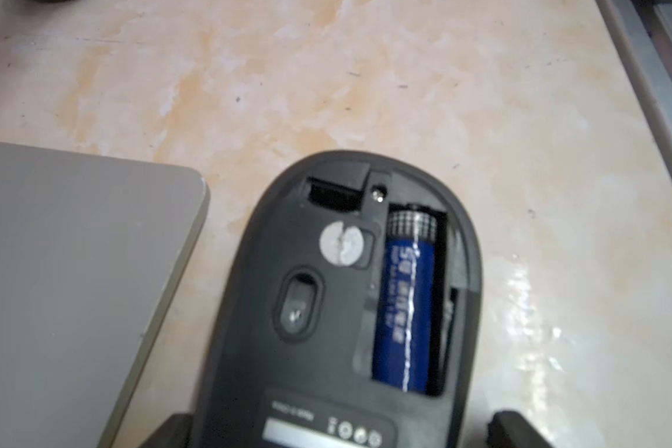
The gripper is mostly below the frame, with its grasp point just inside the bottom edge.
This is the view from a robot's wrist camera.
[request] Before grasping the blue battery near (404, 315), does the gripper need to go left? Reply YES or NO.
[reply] NO
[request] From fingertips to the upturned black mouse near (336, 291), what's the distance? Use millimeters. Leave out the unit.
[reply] 33
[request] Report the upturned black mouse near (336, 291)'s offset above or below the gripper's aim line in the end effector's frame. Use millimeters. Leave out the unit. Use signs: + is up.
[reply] 31
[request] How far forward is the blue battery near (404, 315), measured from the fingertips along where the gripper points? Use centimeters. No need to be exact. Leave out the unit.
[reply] 1
